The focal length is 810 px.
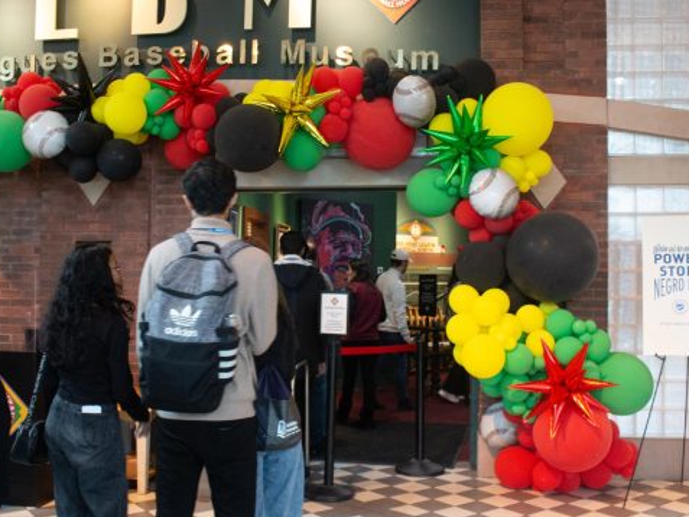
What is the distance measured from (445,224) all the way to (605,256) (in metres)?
6.33

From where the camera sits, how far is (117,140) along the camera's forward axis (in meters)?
5.82

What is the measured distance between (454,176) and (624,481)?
94.6 inches

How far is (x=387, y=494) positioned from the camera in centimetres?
517

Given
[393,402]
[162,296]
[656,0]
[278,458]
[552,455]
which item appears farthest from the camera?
[393,402]

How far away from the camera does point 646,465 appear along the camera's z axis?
18.5 ft

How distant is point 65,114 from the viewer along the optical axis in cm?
584

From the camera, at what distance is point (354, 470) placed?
582 cm

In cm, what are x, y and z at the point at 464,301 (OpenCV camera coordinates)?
(75, 27, 510)

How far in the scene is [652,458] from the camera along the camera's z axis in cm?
566

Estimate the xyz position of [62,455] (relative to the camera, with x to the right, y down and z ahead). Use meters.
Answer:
(-1.10, 0.77, 3.15)

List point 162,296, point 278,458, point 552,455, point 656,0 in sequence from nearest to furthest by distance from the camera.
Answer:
point 162,296
point 278,458
point 552,455
point 656,0

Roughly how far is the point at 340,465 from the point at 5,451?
12.4ft

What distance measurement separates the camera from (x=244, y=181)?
19.9 ft

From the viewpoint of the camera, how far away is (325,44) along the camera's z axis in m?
6.14

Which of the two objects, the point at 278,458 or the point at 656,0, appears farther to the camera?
the point at 656,0

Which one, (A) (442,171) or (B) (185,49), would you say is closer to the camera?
(A) (442,171)

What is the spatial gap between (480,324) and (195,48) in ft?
8.89

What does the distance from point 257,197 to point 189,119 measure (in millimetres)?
3056

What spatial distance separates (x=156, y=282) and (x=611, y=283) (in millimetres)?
4099

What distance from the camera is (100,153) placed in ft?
19.1

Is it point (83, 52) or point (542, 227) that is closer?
point (542, 227)

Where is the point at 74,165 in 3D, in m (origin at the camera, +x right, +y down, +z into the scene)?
(-1.94, -0.67, 5.81)
